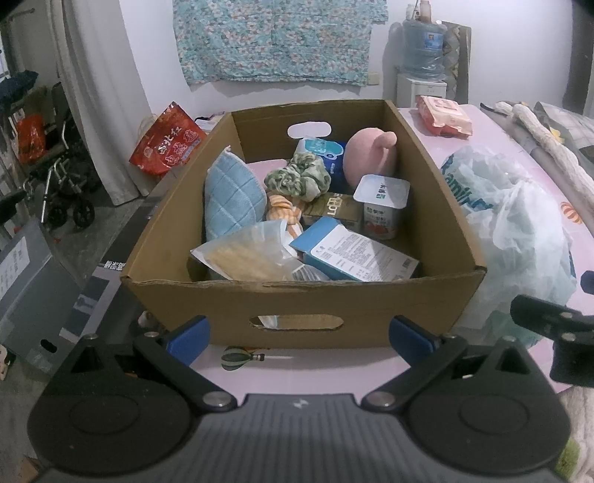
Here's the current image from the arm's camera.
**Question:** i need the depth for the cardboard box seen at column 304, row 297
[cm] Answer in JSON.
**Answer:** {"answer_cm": 18.8}

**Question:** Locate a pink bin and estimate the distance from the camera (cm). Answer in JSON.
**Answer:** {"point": null, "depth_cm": null}

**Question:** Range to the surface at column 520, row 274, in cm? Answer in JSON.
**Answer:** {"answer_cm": 17.8}

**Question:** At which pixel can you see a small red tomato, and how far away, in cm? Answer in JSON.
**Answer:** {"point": null, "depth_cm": null}

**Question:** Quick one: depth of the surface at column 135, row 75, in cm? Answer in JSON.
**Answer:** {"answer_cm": 95.8}

